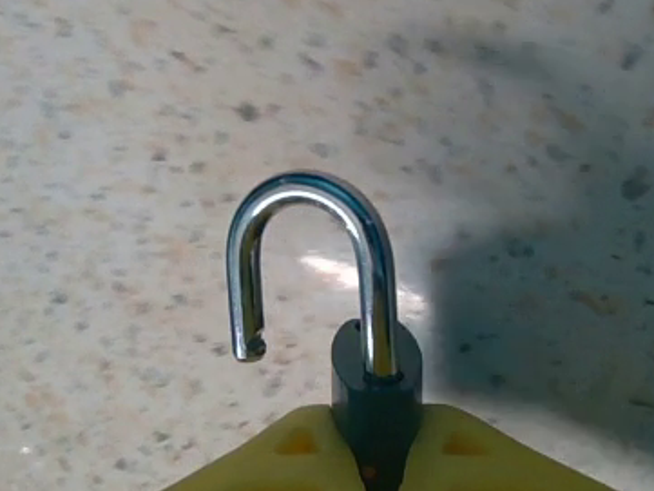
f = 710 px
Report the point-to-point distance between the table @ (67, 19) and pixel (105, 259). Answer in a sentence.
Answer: It's about 4.8 cm.
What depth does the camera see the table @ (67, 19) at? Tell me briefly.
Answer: 13.6 cm from the camera.
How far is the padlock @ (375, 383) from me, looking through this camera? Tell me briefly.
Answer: About 8.6 cm.
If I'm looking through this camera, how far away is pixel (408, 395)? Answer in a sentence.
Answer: Pixel (408, 395) sits about 8.5 cm away.
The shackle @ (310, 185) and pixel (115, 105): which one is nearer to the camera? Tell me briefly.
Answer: The shackle @ (310, 185).
